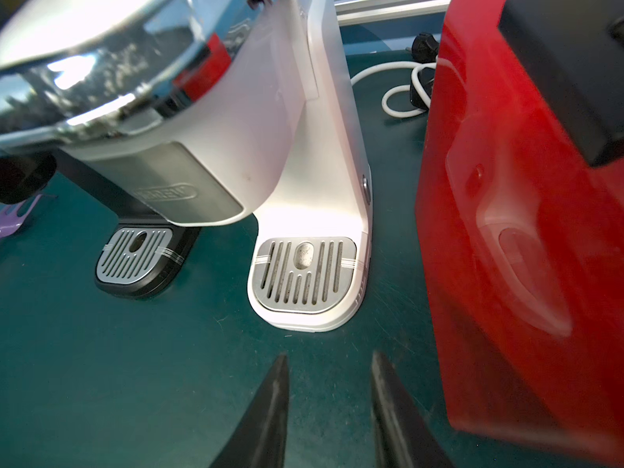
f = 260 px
forward gap from the fingertips along the tool axis to the coffee machine at [326, 171] (mm): 154
in-hand camera vertical offset from the gripper's centerline to the coffee machine at [326, 171] (mm): 31 up
